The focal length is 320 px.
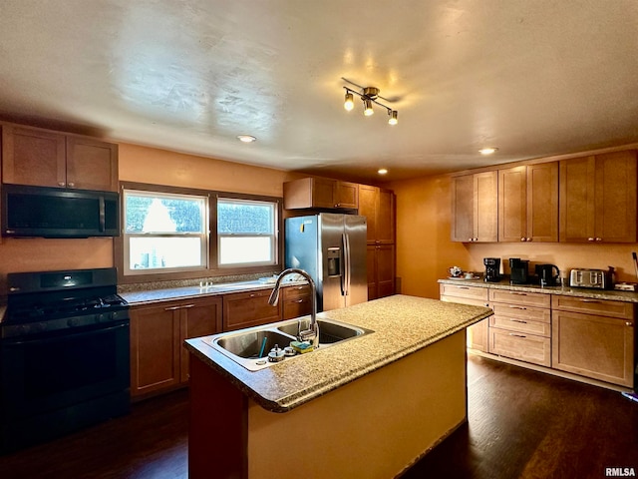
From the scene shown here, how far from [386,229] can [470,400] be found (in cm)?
288

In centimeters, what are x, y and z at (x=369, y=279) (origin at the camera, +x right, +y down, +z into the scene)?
(78, 62, 489)

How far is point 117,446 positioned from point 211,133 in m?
2.54

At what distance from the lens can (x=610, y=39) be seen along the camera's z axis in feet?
4.94

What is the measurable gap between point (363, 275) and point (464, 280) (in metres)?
1.30

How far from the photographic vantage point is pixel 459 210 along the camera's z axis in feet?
14.1

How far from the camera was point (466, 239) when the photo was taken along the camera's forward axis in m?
4.25

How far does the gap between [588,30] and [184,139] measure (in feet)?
9.84

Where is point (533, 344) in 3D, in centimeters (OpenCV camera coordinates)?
(232, 113, 343)

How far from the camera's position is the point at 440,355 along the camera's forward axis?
2211mm

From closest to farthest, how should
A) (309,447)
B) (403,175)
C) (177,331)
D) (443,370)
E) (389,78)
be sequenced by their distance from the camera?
1. (309,447)
2. (389,78)
3. (443,370)
4. (177,331)
5. (403,175)

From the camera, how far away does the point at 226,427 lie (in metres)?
1.37

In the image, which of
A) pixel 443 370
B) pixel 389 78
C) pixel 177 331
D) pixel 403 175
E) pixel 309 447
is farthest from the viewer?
pixel 403 175

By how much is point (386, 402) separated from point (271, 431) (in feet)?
2.44

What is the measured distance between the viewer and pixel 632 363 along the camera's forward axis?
2887mm

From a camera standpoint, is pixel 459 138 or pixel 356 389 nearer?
pixel 356 389

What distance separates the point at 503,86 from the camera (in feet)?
6.53

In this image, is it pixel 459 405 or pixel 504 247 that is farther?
pixel 504 247

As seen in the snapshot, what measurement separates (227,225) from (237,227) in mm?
142

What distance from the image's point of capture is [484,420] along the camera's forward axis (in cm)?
250

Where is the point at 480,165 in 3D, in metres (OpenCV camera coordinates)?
(2.10, -0.96, 4.11)

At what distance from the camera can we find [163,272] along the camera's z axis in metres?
3.44

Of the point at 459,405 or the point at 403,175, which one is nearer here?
the point at 459,405
